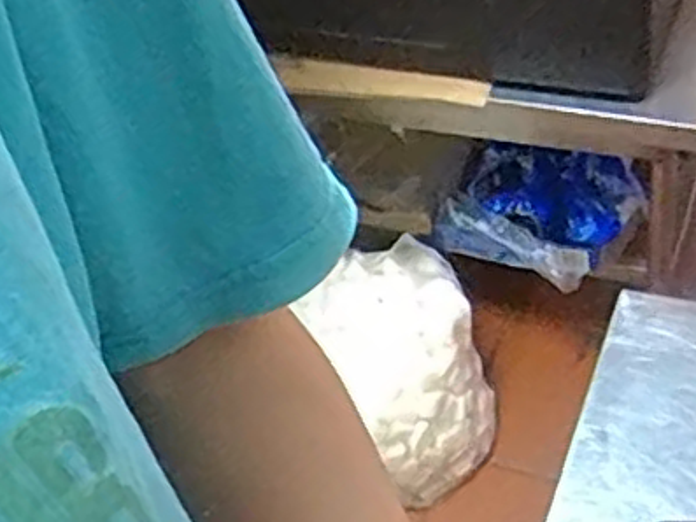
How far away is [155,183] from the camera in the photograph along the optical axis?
29.6 centimetres

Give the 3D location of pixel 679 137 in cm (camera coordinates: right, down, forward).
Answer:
(44.0, -16.4, 127.9)

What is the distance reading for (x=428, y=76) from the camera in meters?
1.358

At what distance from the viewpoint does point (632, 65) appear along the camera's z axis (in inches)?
49.82

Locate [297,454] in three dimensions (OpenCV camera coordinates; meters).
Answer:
(-0.017, 0.067, 0.351)

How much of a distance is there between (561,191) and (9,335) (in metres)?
1.411

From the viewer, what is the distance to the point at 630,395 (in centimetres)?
63.6

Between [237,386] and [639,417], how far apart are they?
35.6 cm

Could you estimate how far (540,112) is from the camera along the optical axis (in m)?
1.358

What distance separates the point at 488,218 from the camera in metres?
1.568

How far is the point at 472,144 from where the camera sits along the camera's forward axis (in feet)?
5.079

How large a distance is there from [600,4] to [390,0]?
0.275 meters

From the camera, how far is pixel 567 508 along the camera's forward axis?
59.0cm

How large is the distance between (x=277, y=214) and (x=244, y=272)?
23 millimetres

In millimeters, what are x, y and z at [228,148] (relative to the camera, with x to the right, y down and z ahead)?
(-34, -33, 298)

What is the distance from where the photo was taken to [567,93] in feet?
4.242
